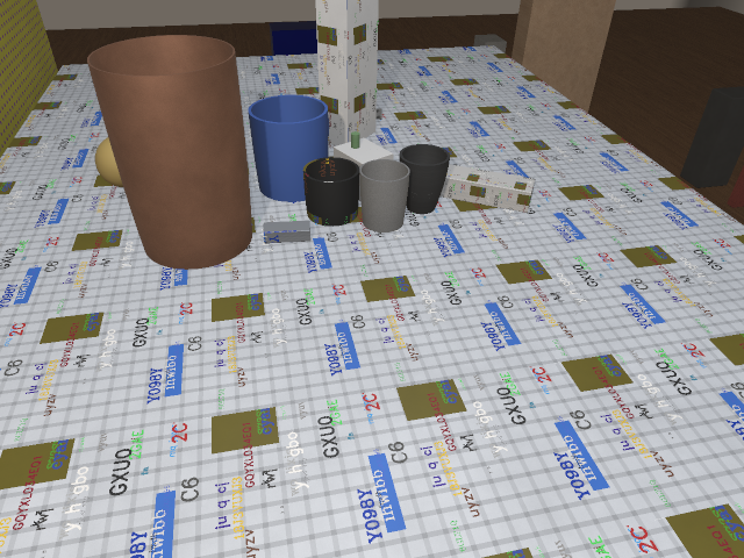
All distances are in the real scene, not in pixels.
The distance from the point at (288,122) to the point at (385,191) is 14 centimetres.
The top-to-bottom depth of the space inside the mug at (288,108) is 10 centimetres.
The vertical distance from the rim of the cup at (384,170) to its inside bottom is 7 centimetres.
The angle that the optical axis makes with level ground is 37°.
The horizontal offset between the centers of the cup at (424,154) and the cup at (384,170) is 6 centimetres.
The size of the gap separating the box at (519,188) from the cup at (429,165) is 1 centimetre.
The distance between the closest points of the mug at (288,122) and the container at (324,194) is 1 centimetre.
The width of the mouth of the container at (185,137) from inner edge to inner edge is 13 centimetres.
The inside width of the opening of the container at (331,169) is 6 centimetres.
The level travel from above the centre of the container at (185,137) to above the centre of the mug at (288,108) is 16 centimetres.
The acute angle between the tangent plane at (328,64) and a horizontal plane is 90°.
